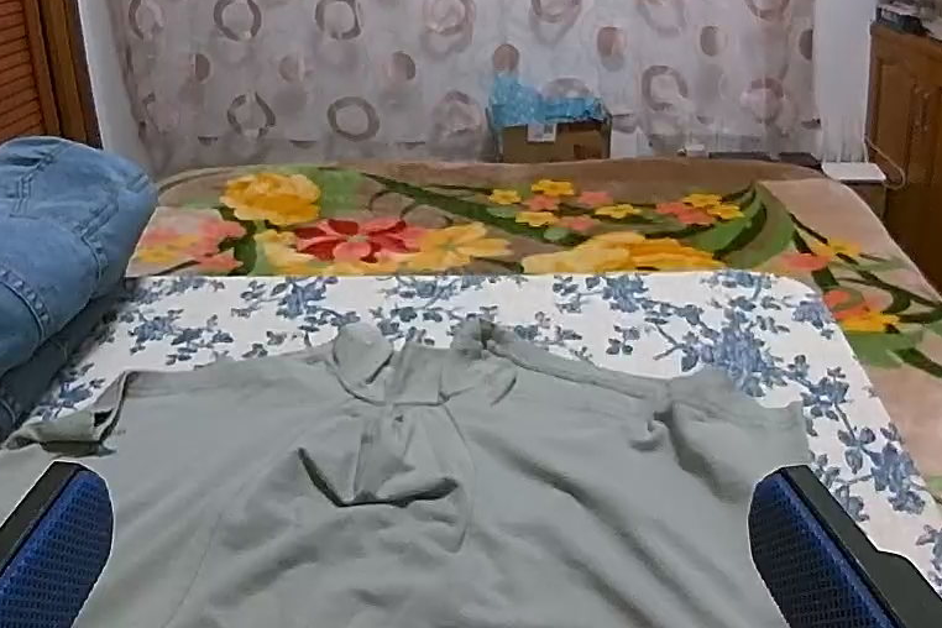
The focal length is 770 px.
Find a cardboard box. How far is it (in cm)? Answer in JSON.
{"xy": [590, 134], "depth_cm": 201.4}
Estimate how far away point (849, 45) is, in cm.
200.9
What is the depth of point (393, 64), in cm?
223.4
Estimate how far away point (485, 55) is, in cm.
218.8
